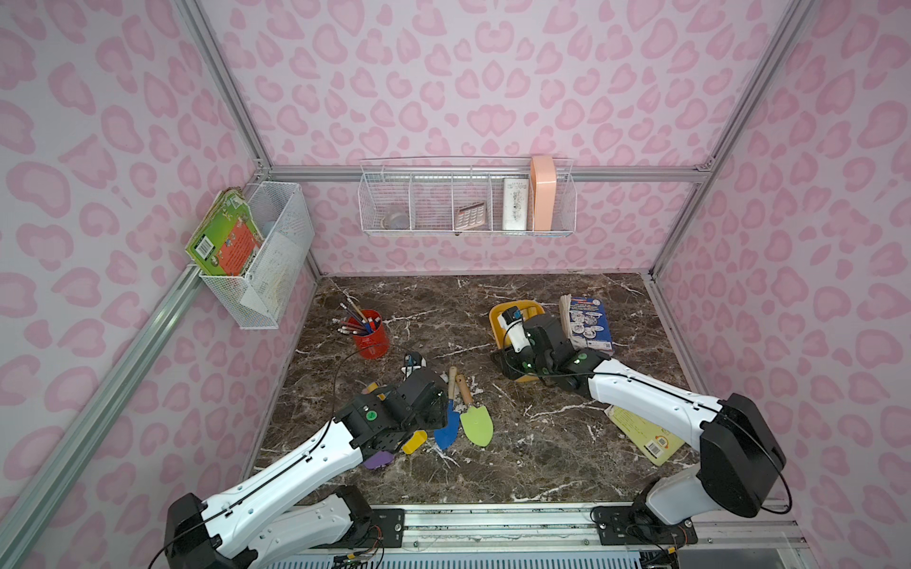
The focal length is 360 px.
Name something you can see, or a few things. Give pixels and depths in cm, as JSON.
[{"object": "white box in shelf", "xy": [515, 190], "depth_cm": 93.2}, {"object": "round glass jar", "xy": [393, 220], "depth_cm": 94.8}, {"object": "pink case", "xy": [544, 168], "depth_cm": 83.7}, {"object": "green red book", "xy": [228, 239], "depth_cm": 73.5}, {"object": "small brown palette", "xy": [468, 217], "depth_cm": 96.5}, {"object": "red pen cup", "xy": [373, 345], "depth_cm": 106.8}]
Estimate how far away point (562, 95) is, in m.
0.850
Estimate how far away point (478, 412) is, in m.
0.912
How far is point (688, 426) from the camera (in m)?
0.463
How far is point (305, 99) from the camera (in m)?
0.847
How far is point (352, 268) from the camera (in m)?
1.264
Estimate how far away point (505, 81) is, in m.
0.830
